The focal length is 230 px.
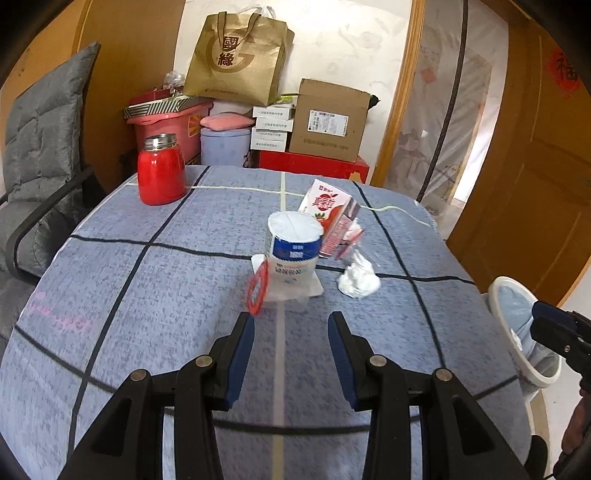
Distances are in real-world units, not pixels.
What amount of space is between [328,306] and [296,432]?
11.6 centimetres

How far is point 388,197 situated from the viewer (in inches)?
16.78

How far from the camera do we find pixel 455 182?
1.14 metres

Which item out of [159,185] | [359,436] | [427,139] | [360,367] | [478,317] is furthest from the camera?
[427,139]

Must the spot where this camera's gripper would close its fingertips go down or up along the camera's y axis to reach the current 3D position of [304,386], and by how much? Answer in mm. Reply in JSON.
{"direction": "down", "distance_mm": 57}

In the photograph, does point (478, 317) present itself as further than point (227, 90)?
No

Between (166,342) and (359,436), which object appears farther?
(166,342)

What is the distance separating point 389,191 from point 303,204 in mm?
316

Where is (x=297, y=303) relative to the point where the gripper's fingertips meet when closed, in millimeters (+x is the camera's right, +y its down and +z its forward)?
(4, 6, 72)

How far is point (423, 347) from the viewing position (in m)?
0.18

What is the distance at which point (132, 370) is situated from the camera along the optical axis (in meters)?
0.12

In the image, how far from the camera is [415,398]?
0.06 metres

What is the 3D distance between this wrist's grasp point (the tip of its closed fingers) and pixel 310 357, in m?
0.06

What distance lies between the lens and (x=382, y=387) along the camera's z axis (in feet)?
0.20

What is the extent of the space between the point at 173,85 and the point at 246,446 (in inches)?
39.11

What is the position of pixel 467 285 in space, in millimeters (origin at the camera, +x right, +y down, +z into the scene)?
(251, 40, 255)

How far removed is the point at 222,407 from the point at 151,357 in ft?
0.38

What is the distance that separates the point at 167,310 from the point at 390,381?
0.18 meters

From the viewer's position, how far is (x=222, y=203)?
315 millimetres

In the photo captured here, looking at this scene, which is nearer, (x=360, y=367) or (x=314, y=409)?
(x=360, y=367)

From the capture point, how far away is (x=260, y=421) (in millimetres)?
119

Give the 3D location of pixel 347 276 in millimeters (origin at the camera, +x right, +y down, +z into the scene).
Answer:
(51, 18, 211)

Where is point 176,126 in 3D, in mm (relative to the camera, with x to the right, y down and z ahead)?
(-361, -408, 549)

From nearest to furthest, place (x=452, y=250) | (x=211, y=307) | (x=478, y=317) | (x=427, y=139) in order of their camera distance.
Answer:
1. (x=211, y=307)
2. (x=478, y=317)
3. (x=427, y=139)
4. (x=452, y=250)

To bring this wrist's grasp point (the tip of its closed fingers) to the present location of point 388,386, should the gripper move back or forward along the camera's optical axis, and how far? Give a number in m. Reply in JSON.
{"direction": "back", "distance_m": 0.069}

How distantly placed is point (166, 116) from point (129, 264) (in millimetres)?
556

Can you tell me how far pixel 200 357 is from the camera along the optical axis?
76 millimetres
